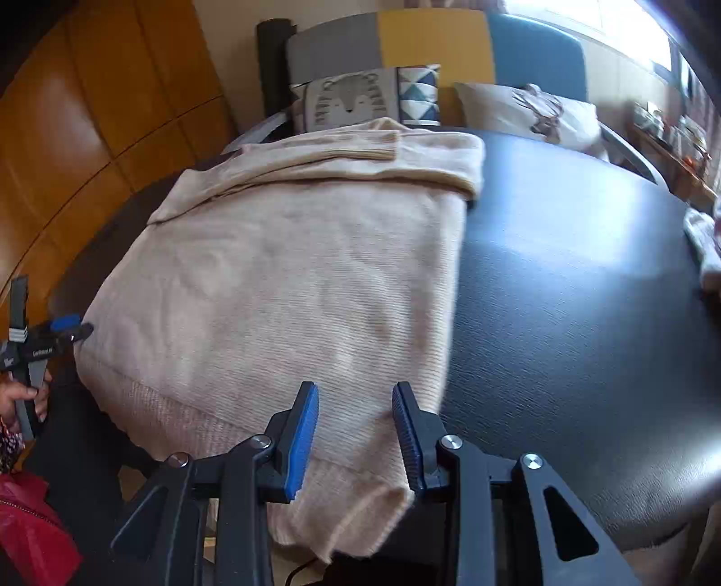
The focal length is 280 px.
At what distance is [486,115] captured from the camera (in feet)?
1.885

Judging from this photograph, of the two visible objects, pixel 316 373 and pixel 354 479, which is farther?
pixel 316 373

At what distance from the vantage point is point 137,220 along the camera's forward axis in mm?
445

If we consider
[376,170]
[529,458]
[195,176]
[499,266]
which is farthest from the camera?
[195,176]

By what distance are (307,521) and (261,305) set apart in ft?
0.445

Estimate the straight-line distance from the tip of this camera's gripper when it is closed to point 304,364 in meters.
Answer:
0.034

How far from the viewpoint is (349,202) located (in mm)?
237

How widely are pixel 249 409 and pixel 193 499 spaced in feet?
0.275

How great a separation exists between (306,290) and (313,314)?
2.2 centimetres

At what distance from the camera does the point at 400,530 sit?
3.91 inches

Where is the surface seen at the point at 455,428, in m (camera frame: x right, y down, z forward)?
(0.051, 0.058, 0.127)

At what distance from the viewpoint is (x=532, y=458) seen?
0.211ft

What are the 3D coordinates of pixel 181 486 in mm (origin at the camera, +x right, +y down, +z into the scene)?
(-44, 44, 50)

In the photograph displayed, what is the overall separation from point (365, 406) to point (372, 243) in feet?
0.383

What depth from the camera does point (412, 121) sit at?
67.4cm

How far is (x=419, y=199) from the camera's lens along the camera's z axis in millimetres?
219

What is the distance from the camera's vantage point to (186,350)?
171mm

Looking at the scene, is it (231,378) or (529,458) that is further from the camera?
(231,378)

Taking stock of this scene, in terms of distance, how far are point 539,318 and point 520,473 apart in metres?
0.124

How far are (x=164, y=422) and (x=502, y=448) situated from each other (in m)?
0.203

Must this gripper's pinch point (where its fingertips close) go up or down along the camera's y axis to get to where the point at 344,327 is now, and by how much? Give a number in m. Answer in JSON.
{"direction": "up", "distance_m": 0.030}

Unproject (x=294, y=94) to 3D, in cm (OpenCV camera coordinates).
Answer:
(-21.5, -78.0, 73.8)

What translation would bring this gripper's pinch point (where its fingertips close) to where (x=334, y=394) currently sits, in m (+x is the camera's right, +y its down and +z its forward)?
(-0.011, 0.002, 0.003)

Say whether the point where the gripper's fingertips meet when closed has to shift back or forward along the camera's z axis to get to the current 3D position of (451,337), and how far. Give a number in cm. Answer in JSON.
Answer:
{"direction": "forward", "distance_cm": 2.9}

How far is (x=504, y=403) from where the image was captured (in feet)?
0.421

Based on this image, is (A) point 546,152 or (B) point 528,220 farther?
(A) point 546,152

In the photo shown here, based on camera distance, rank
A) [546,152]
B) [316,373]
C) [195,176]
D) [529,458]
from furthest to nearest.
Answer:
[195,176], [546,152], [316,373], [529,458]
